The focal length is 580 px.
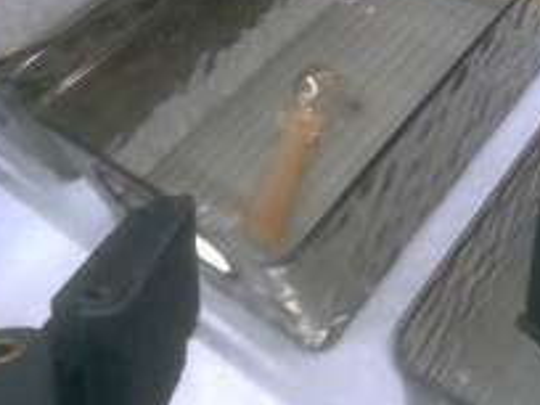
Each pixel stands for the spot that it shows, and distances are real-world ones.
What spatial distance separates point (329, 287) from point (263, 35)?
0.197 metres

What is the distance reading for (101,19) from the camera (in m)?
0.308

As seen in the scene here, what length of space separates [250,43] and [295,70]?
32 mm

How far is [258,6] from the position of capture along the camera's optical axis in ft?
1.119

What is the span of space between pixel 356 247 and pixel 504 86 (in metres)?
0.122

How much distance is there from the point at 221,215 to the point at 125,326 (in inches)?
9.16

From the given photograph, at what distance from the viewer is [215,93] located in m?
0.346

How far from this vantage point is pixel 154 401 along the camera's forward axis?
77 millimetres

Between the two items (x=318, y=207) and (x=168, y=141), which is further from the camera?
(x=168, y=141)

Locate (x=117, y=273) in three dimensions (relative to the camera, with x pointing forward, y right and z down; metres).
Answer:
(0.074, -0.019, 0.009)

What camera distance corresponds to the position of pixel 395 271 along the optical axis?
25.8 centimetres

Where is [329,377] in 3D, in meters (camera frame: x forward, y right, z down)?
(0.236, 0.025, 0.072)

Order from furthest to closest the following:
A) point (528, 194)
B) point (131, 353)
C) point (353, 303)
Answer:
point (353, 303), point (528, 194), point (131, 353)

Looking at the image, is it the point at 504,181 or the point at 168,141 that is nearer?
the point at 504,181

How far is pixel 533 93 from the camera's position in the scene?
300 mm

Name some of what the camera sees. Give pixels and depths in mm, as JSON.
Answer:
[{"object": "wooden-handled utensil", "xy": [281, 186], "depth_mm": 289}]

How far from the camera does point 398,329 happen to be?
16.0 cm

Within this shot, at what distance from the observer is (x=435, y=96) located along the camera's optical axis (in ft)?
0.703
